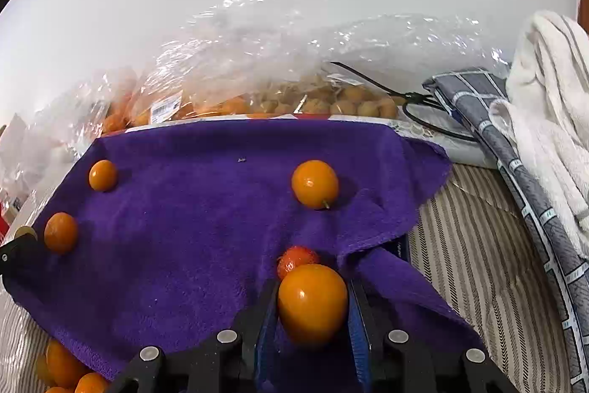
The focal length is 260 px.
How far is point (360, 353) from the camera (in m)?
0.079
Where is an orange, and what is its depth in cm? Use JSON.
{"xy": [313, 292], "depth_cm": 10.0}
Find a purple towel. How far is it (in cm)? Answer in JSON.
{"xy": [181, 245], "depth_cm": 16.3}
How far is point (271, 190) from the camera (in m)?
0.191
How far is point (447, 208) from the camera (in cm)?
18.3
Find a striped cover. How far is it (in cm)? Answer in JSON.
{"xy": [470, 239], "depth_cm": 16.3}
